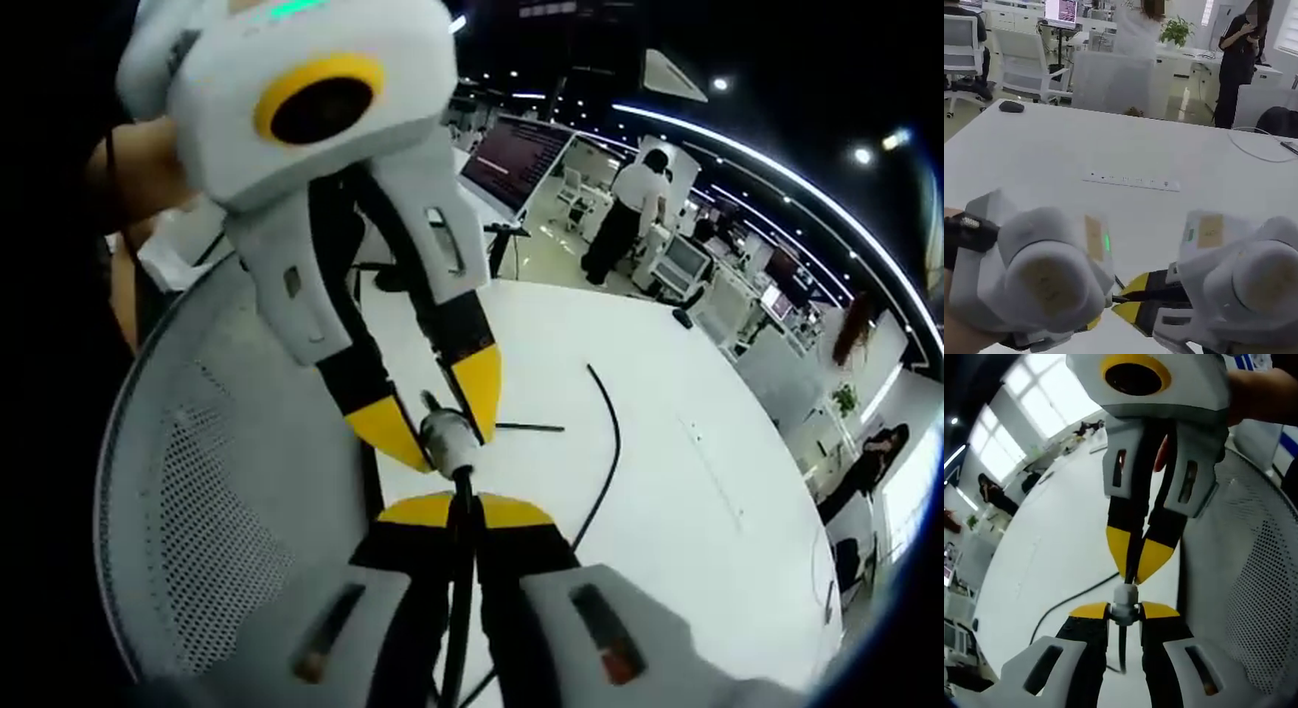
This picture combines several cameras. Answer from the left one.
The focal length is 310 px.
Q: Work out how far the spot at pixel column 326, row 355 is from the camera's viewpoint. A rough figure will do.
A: 0.10 m
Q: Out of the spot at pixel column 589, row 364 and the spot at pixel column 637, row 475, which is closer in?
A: the spot at pixel column 637, row 475
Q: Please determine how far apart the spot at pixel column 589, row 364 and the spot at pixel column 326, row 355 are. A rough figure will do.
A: 0.54 m
